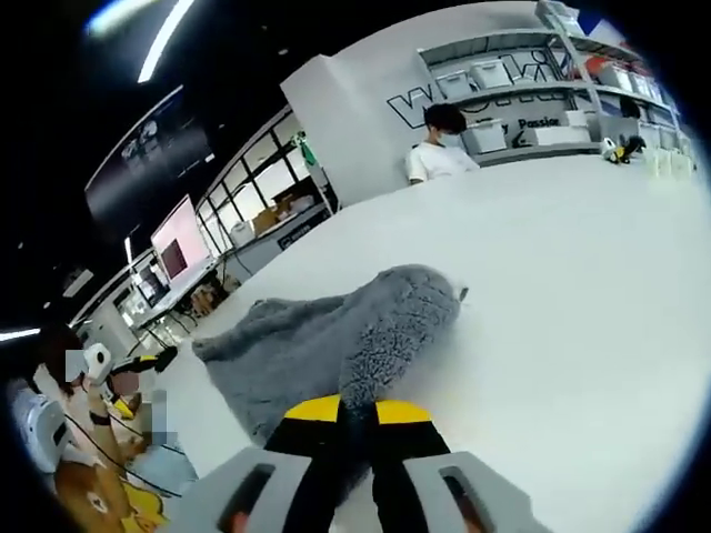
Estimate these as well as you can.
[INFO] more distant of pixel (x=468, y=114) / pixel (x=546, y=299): pixel (x=468, y=114)
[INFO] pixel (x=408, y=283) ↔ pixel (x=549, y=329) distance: 0.13 m
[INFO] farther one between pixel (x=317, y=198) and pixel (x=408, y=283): pixel (x=317, y=198)
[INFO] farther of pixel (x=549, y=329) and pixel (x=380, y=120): pixel (x=380, y=120)
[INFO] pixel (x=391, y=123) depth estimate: 2.53 m
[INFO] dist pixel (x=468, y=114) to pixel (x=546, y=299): 2.75 m
